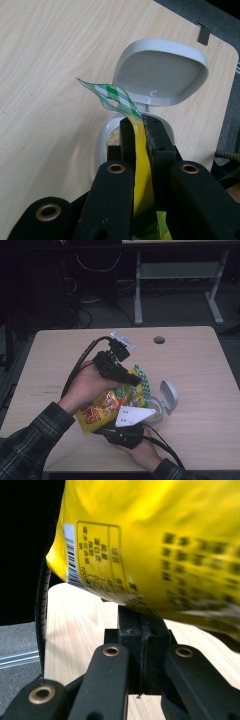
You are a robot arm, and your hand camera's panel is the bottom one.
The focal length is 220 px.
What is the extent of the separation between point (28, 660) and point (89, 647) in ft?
3.303

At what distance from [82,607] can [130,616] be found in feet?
0.840

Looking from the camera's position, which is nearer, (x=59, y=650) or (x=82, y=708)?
(x=82, y=708)

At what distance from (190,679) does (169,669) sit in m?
0.012

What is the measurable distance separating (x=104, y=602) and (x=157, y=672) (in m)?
0.271

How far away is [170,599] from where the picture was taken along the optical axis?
64 millimetres

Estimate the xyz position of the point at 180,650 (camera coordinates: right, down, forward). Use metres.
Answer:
(0.021, 0.017, 0.075)

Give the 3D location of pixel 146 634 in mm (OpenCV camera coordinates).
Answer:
(10, 13, 80)

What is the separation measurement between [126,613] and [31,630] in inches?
54.28

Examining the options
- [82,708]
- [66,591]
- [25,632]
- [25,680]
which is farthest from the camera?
[25,632]

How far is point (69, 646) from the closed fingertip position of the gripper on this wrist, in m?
0.176

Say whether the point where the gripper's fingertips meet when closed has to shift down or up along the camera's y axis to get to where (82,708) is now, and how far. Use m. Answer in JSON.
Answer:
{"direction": "down", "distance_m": 0.016}

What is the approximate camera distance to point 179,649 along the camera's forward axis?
7.5 centimetres

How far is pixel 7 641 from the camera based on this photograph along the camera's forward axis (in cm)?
126.8

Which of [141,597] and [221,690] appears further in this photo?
[141,597]

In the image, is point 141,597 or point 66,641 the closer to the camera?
point 141,597

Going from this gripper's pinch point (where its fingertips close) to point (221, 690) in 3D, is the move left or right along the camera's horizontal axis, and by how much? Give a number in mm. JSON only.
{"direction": "right", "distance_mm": 20}

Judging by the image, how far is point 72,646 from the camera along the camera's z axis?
26.7 cm

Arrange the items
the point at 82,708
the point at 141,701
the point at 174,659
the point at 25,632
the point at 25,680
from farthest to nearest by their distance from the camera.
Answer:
the point at 25,632 → the point at 25,680 → the point at 141,701 → the point at 174,659 → the point at 82,708

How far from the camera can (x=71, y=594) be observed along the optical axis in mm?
381

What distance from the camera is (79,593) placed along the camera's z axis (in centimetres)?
38.1

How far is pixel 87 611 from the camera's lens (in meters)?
0.331

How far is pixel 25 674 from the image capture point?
3.465 feet

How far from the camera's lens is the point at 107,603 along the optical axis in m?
0.346

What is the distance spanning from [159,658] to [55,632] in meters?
0.237

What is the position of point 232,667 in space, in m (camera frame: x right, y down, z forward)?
(0.113, 0.068, 0.221)

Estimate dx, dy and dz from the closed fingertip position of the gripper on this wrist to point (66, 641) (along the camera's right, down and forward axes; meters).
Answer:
(-0.074, 0.044, 0.163)
